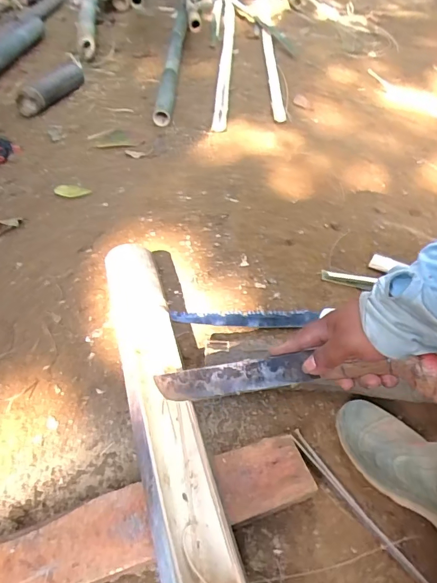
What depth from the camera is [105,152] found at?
123.6 centimetres

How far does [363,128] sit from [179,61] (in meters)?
0.81

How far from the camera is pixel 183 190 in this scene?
3.516 feet

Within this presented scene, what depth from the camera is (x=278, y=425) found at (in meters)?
0.61

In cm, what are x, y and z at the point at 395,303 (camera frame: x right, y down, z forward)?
(15.3, 1.1, 36.1)

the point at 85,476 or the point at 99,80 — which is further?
the point at 99,80

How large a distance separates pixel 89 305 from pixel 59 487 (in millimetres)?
325

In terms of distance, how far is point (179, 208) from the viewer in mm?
1019

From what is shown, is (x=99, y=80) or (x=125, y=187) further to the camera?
(x=99, y=80)

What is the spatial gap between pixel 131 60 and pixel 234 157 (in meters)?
1.00

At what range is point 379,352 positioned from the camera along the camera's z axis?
370 mm

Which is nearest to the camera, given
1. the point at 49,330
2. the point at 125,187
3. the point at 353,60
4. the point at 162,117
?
the point at 49,330

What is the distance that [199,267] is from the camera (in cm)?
84.1

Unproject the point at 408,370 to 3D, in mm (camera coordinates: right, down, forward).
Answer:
(175, 73, 382)

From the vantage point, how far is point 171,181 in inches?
43.82

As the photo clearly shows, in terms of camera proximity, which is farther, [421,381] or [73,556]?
[73,556]

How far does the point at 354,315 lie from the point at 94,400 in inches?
16.74

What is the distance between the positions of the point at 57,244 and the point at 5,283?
0.15 m

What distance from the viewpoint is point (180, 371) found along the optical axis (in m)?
0.54

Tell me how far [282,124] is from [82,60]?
0.95m

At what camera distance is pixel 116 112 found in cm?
146.1

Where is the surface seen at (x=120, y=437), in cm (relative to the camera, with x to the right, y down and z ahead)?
(-14.0, 20.7, 59.2)

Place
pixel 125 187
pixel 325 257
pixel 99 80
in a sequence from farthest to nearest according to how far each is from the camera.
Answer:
pixel 99 80
pixel 125 187
pixel 325 257
